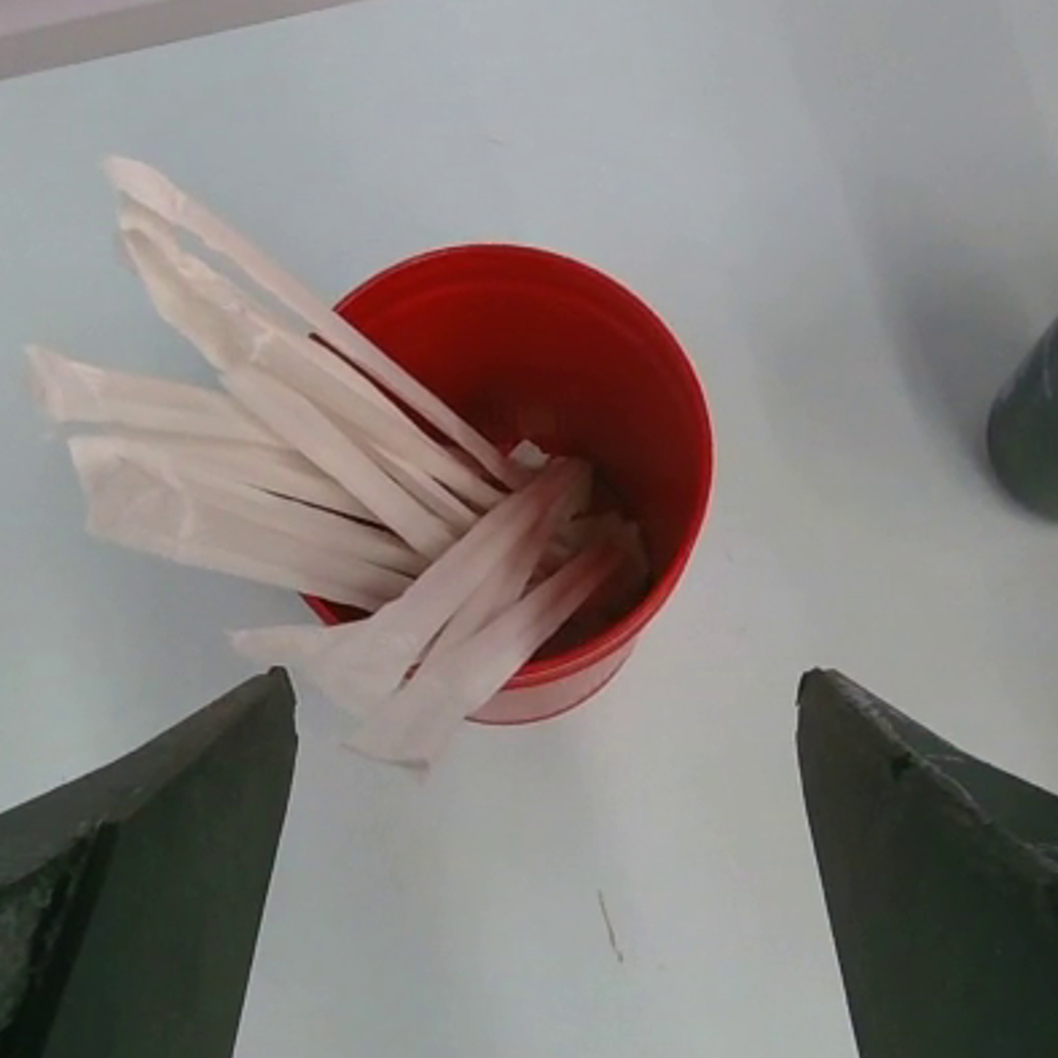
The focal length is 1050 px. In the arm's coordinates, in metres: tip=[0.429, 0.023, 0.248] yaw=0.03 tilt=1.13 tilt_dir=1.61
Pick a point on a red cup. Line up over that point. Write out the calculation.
Red cup: at (530, 342)
Spot straight below the gripper: (558, 785)
Error right in the picture: about -0.006 m
Error up in the picture: about 0.118 m
Picture right, in the arm's axes = (cos(yaw), sin(yaw)) = (cos(0.03), sin(0.03)) = (1.000, 0.030)
Picture up, in the arm's axes = (-sin(yaw), cos(yaw)) = (-0.030, 1.000)
Move = error right * picture right + error up * picture up = -0.006 * (1.000, 0.030) + 0.118 * (-0.030, 1.000) = (-0.010, 0.118) m
Goal = tip + move = (0.429, 0.023) + (-0.010, 0.118) = (0.419, 0.141) m
Distance to move = sqrt((-0.010)^2 + 0.118^2) = 0.118 m
Lined up to begin with (within 0.02 m)? 0.118 >= 0.02, so no
